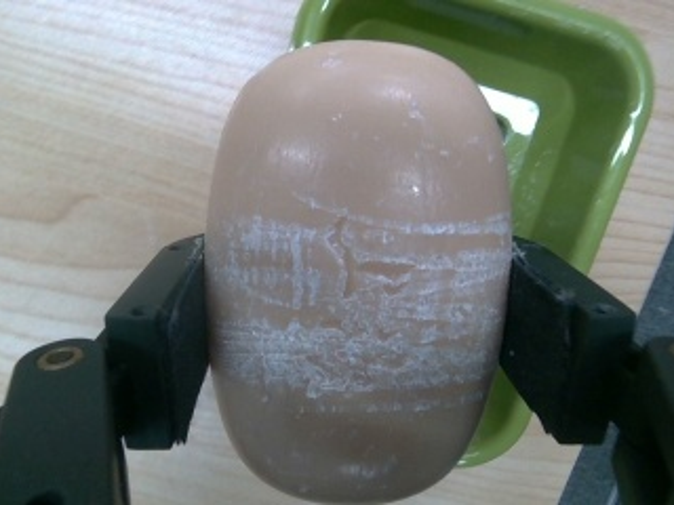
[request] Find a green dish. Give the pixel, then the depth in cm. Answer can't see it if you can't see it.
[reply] (550, 135), 14.4 centimeters
